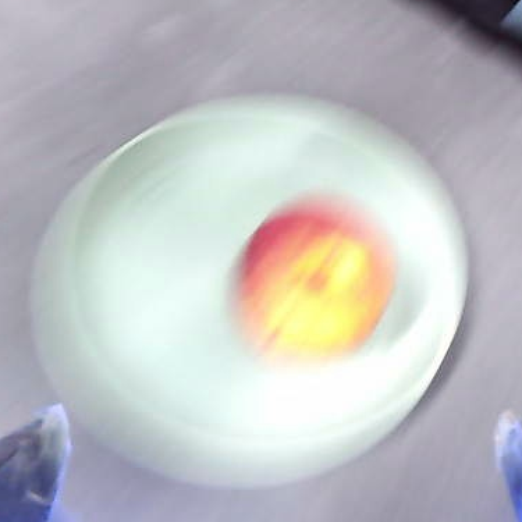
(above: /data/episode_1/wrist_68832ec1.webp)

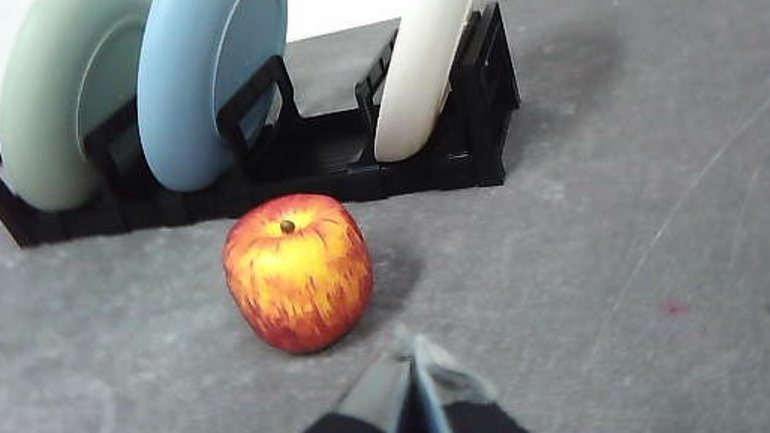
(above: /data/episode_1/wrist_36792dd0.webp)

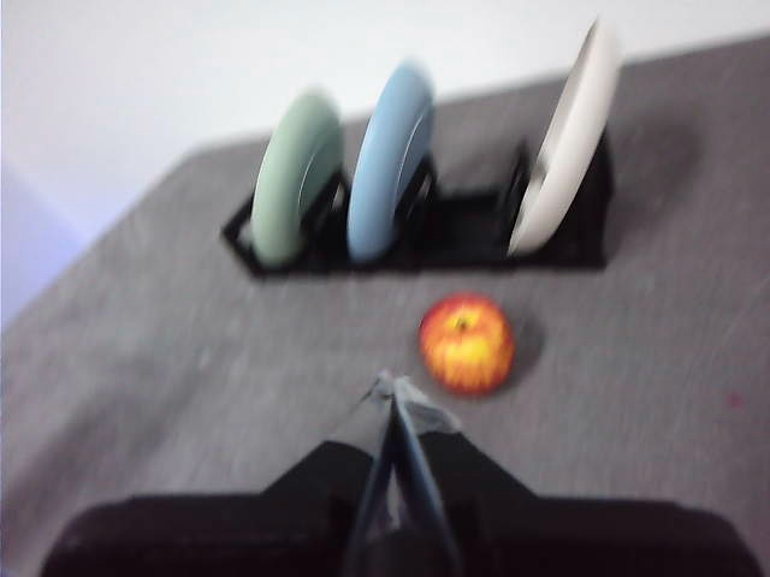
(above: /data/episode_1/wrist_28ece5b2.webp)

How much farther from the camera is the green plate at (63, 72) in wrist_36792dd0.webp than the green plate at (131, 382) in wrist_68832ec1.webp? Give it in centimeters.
11.9 centimeters

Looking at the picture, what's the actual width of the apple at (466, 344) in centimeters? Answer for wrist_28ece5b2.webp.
6.9 centimeters

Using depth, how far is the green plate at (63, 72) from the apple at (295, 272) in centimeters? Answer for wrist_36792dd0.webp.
24.3 centimeters

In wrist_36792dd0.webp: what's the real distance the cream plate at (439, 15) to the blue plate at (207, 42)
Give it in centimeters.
14.7 centimeters

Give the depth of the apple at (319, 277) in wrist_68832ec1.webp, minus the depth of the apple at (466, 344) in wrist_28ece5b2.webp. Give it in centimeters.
-11.9 centimeters

